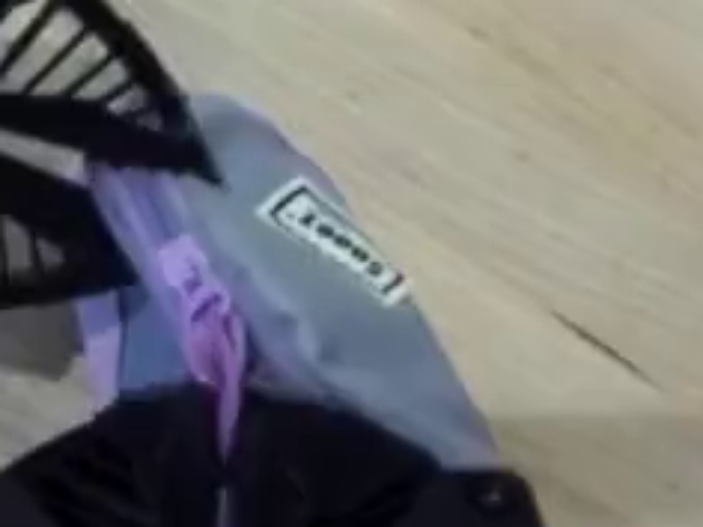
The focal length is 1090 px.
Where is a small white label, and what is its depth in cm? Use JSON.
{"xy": [299, 209], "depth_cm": 24.6}
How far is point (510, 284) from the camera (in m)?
0.31
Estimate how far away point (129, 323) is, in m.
0.24
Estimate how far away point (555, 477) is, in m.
0.30
